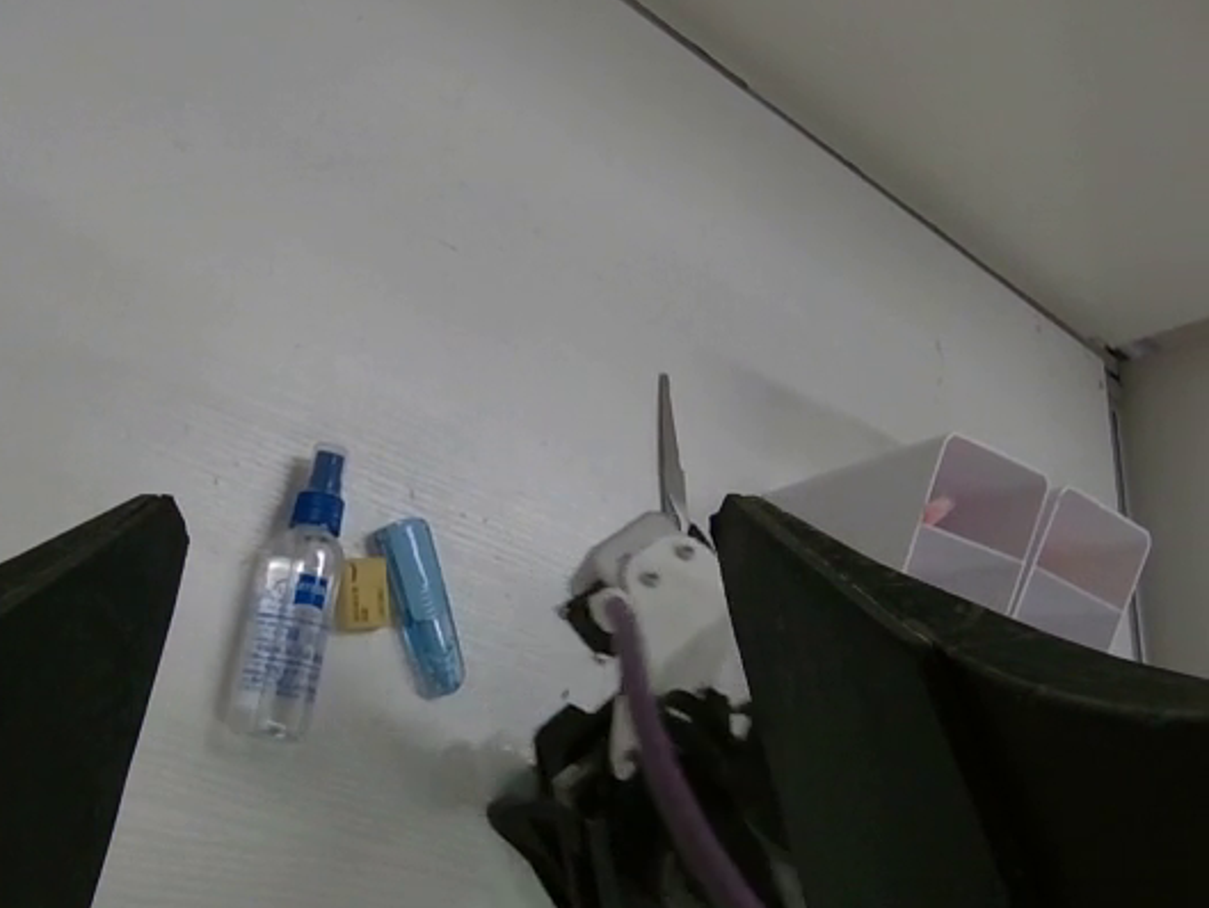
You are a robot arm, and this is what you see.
### When the blue cap at (414, 572) is dragged toward the photo's centre, which side of it trails, left or right?
left

### Which way should the camera pan to bring the bottle at (298, 572) to the centre of the view, left or right?
left

### A vertical line starts at the photo's centre and slides sideways. To reach a side edge without ever crossing the bottle at (298, 572), which way should it slide, right or left?
right

